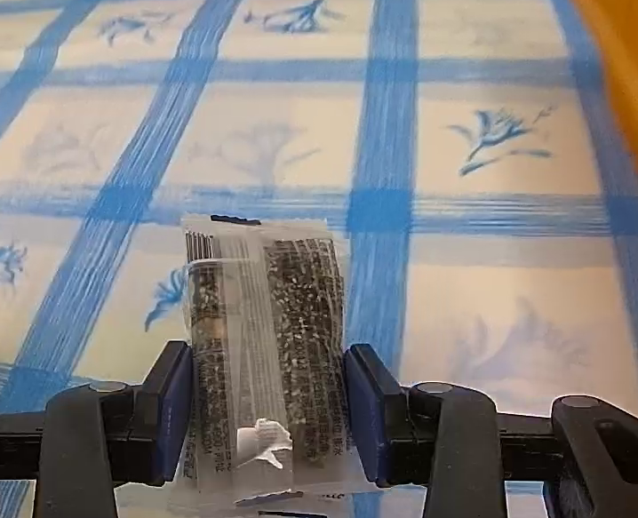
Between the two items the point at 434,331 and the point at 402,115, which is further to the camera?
the point at 402,115

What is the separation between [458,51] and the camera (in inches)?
14.09

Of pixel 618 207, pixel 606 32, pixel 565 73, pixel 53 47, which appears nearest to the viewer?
pixel 606 32

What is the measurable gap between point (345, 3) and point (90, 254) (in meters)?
0.234

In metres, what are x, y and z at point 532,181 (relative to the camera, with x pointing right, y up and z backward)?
(0.096, 0.033, -0.287)

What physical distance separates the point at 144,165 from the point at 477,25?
0.211 metres

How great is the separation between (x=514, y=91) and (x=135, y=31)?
0.790 feet

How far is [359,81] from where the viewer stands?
34.7 cm

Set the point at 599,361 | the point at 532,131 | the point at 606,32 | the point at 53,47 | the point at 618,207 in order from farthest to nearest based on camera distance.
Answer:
the point at 53,47
the point at 532,131
the point at 618,207
the point at 606,32
the point at 599,361

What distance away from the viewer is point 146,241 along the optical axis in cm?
28.3

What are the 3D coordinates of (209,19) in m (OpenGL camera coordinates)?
(-0.069, 0.152, -0.404)

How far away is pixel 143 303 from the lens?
0.260 metres

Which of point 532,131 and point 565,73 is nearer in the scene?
point 532,131

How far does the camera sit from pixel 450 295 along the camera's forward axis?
0.250 metres

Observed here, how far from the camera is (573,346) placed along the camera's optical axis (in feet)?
0.747

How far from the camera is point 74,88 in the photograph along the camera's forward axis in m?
0.375

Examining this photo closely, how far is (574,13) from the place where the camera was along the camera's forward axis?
0.376 meters

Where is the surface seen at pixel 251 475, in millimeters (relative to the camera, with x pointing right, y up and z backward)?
(-13, -43, -127)

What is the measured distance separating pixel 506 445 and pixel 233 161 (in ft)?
0.807

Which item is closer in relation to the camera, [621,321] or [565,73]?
[621,321]

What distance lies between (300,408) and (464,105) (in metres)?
0.236

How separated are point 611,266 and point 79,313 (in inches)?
8.48

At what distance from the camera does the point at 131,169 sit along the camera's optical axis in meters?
0.318
